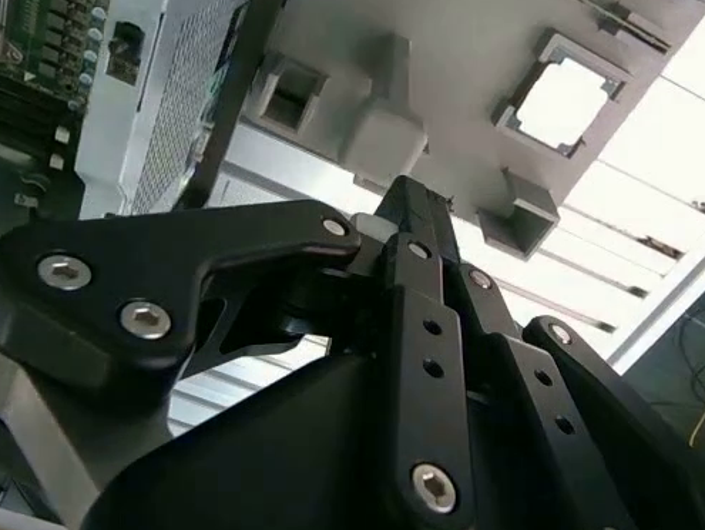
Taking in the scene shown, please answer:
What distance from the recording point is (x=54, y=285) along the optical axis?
71 mm

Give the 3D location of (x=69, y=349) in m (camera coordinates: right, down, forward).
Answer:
(-0.033, 0.010, 0.068)

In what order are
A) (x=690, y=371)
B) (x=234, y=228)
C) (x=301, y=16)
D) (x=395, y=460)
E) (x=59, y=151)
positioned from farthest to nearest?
(x=690, y=371) → (x=59, y=151) → (x=301, y=16) → (x=234, y=228) → (x=395, y=460)

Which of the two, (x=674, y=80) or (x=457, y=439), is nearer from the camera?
(x=457, y=439)

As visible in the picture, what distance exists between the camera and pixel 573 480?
0.073m

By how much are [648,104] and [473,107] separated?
111 millimetres

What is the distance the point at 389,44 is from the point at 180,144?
132 mm

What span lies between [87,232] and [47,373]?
0.069 ft

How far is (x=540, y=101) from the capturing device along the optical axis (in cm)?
32.5

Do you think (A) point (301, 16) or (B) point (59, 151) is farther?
(B) point (59, 151)

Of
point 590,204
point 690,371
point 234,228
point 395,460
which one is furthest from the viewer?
point 690,371

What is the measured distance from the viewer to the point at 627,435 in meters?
0.098

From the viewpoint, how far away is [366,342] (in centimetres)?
10.5

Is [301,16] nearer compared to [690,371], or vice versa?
[301,16]

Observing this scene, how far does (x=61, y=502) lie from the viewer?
68 mm

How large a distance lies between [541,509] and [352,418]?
27 millimetres

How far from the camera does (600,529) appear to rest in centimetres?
6.8

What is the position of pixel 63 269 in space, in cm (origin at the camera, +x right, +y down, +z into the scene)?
(-3.7, 0.1, 7.4)

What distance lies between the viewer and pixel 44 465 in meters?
0.071

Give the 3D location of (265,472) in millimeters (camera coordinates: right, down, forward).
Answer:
(-10, 24, 66)

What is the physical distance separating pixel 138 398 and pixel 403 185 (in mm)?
104

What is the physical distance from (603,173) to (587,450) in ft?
1.087

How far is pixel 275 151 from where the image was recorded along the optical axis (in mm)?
379
